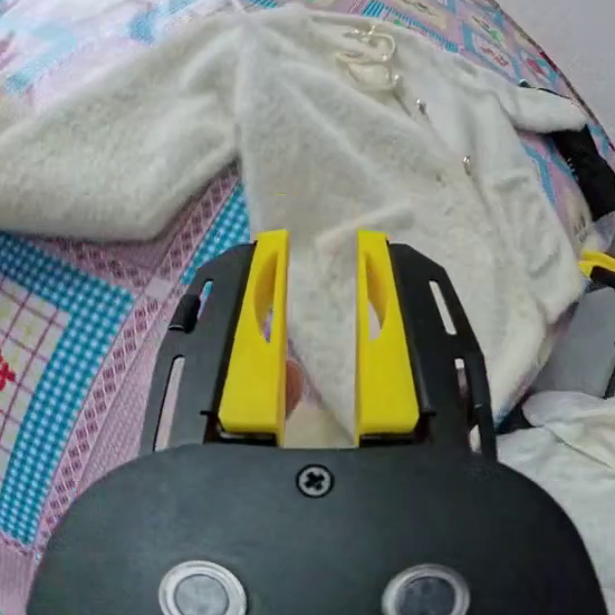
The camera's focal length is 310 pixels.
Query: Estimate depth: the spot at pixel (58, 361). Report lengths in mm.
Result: Its depth is about 178 mm.
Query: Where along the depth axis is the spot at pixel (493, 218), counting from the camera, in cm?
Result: Maybe 31.5 cm.
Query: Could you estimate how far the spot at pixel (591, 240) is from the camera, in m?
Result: Around 0.451 m.
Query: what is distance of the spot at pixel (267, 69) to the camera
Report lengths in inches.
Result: Roughly 9.4 in from the viewpoint.
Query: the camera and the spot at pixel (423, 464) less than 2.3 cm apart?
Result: No
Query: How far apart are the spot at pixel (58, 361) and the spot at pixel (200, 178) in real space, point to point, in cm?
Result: Roughly 17.1 cm.
